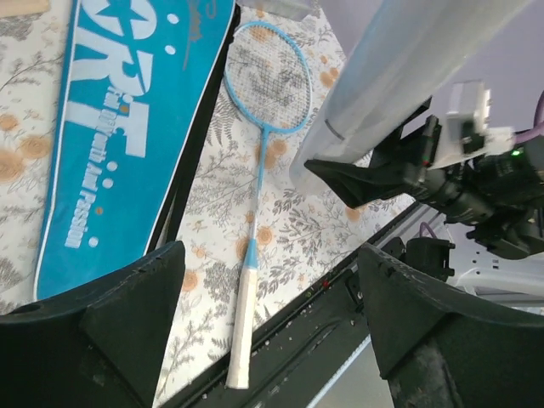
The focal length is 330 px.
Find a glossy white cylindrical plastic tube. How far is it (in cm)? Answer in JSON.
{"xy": [416, 42], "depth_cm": 19.6}
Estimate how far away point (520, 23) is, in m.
0.600
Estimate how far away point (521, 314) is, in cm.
7.5
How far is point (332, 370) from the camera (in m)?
0.546
